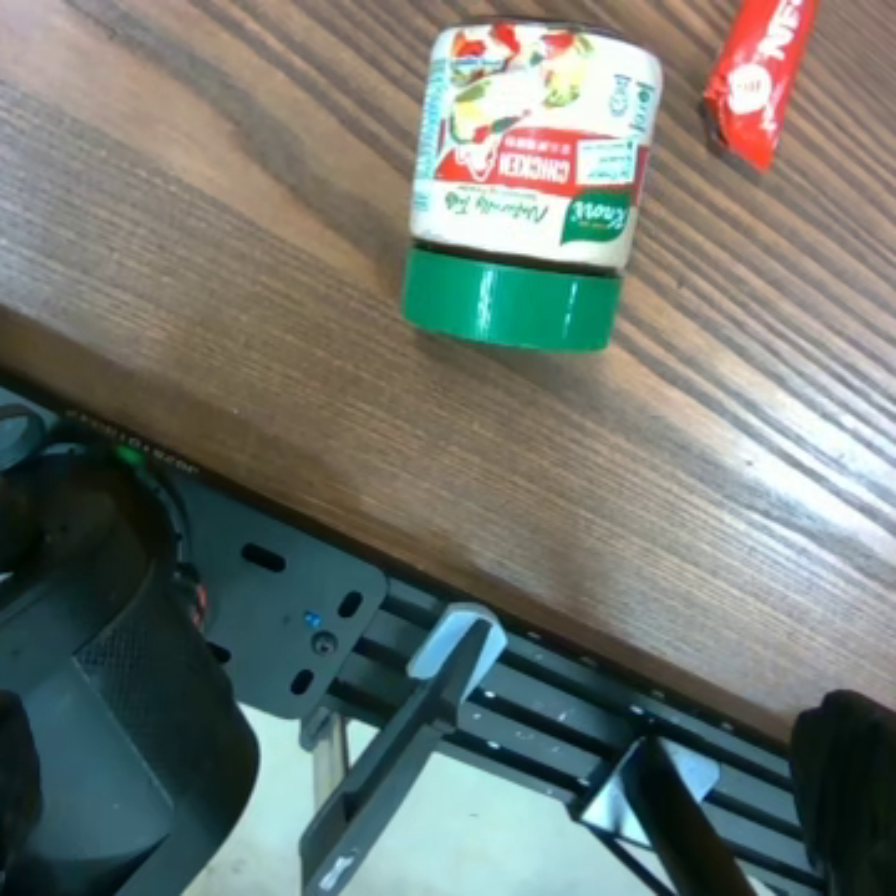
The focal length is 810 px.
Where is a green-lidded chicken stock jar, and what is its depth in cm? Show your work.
Pixel: (543, 88)
Opposite edges: (416, 165), (637, 200)
Apparent size = √((637 - 416)² + (200 - 165)²) = 224 px
Real size ≈ 6.2 cm
Depth = focal length · real size / apparent size = 810 · 6.2 / 224 = 22.4 cm
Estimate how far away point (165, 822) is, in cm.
14.1
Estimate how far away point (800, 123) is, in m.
0.285
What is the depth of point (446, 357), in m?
0.291
